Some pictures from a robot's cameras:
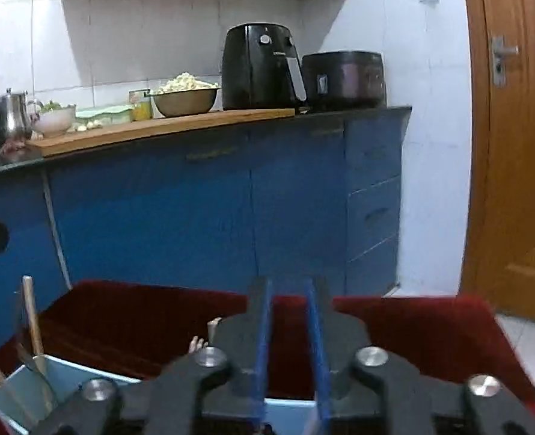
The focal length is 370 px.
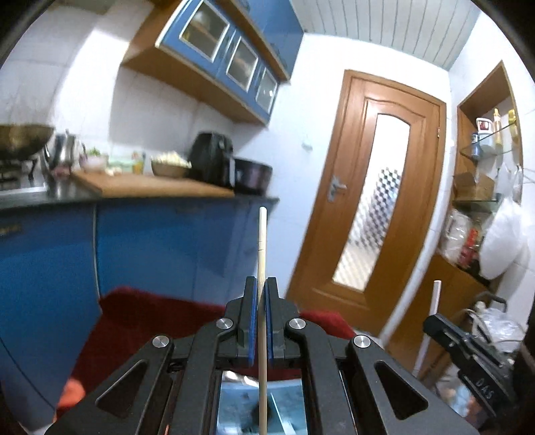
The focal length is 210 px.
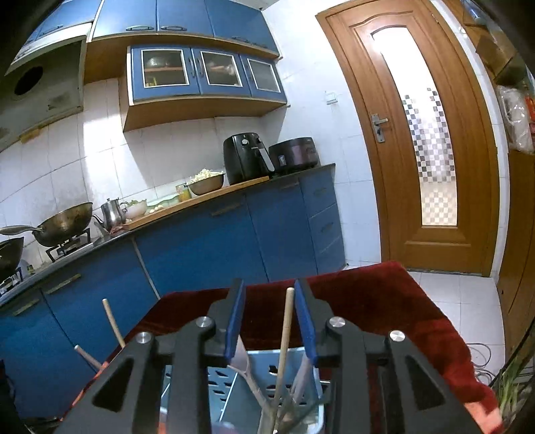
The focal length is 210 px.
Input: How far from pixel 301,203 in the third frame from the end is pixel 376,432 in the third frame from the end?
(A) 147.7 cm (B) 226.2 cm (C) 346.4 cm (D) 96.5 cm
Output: D
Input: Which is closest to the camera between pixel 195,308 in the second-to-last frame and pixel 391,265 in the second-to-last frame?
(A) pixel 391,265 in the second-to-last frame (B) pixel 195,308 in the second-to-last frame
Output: B
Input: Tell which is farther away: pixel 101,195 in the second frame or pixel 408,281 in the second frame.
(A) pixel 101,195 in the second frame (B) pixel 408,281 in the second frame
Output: B
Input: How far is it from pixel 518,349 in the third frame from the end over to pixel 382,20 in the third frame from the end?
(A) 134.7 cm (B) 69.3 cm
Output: A
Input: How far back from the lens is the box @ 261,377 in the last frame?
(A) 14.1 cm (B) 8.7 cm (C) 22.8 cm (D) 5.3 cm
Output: A
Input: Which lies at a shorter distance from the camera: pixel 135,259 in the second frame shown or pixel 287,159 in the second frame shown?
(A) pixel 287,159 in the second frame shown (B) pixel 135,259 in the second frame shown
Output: B
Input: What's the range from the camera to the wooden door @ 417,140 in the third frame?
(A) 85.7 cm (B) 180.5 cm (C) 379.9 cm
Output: A
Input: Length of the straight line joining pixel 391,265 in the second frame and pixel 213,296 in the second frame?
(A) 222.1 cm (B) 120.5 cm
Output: B
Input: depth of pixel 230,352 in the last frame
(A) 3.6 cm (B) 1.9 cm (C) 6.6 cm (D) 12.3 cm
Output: C
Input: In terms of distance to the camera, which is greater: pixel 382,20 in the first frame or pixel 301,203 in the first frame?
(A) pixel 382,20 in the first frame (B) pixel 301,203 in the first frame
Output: A
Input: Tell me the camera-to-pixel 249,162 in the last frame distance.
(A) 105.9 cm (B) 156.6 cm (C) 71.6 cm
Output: A
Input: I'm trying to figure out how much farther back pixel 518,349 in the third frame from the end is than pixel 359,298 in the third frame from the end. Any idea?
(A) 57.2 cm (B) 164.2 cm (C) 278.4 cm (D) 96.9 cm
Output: A
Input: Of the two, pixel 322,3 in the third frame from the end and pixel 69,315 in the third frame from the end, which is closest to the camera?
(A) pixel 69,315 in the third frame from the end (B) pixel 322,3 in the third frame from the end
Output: A
